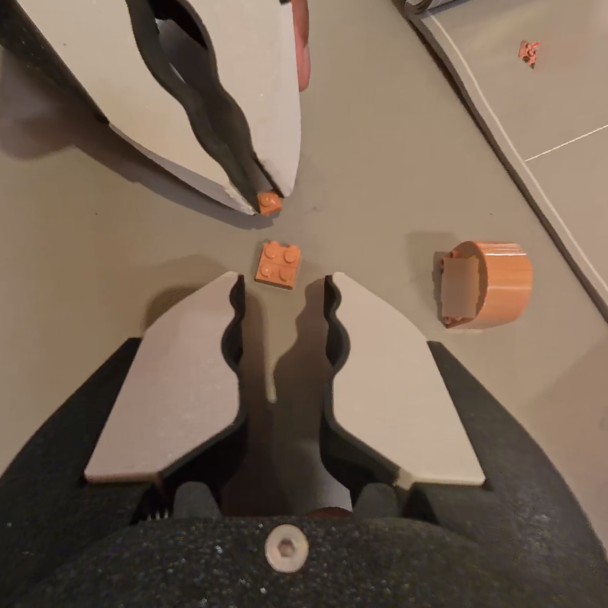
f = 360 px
What's the camera's distance to point (451, 385) (centimetres)? Round it. Leave out the unit. Answer: 8
Taking point (260, 401) as the closer one, how much farther is point (435, 223) (centimetres)? Round it. Leave out the unit. Answer: 2
Depth estimate for the grey counter at (390, 163), please. I need it in centimetres. Round it. Leave out the unit. Answer: 17
distance from camera to point (201, 268) (centimetres)? Round it. Leave out the unit. Answer: 15
